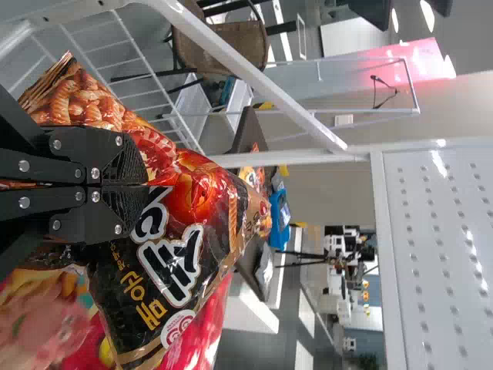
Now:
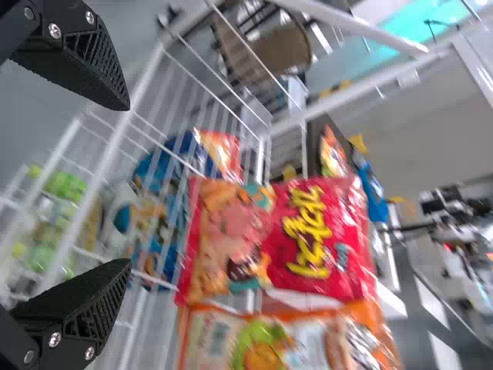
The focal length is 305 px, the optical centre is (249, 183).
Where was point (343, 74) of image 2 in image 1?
[291, 90]
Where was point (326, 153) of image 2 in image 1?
[244, 175]
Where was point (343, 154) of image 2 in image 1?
[263, 176]
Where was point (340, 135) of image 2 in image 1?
hidden
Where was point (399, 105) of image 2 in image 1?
hidden
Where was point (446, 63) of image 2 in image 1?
[378, 119]
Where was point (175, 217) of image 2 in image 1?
out of view
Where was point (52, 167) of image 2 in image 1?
out of view
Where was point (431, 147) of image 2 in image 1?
[344, 189]
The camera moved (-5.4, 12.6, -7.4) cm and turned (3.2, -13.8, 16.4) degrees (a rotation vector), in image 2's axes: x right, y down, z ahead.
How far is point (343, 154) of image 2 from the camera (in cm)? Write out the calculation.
Match in image 1: (263, 176)
Lens distortion: small
With the camera's turn undone = (263, 176) rotated by (-3.2, 13.8, -16.4) degrees = (338, 178)
Parallax in y = 178 − 154 = 24 px
Pixels from centre = 178 − 183 = -5 px
Depth = (focal length × move down − pixels from centre × move ahead) / parallax = (305 × 12.6 − (-5) × (-7.4)) / 24 = (3843 − 37) / 24 = 3806 / 24 = 158.6 cm
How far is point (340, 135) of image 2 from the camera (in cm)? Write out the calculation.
Match in image 1: hidden, so can't triangulate
Depth by eye ≈ 175.4 cm
